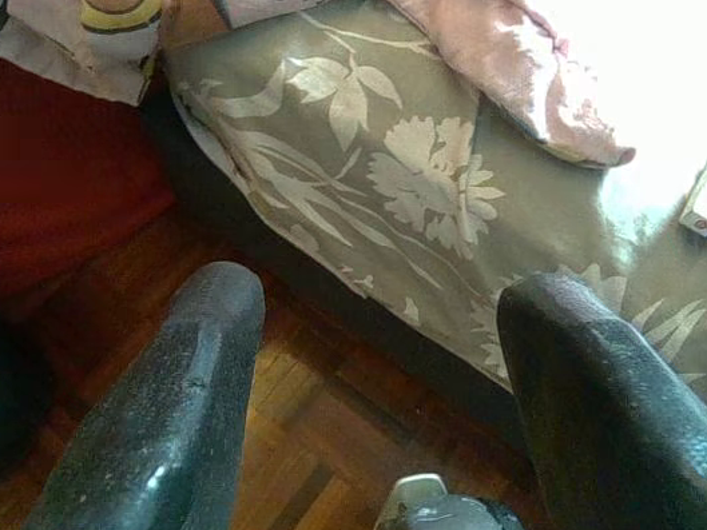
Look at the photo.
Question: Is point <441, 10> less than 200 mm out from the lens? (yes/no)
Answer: no

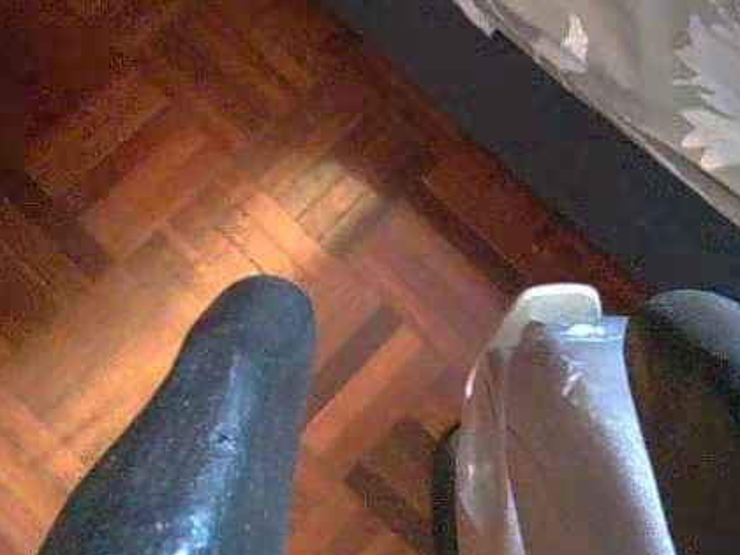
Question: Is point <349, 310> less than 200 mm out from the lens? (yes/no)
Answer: no

